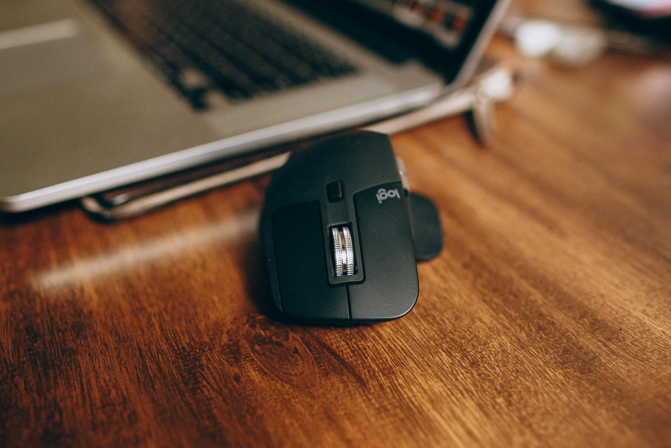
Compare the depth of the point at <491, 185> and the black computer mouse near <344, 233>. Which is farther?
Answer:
The point at <491, 185>.
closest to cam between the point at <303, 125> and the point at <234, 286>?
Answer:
The point at <234, 286>.
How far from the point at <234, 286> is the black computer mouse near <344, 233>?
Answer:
0.06 m.
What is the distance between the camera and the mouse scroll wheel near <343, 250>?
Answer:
0.23 m.
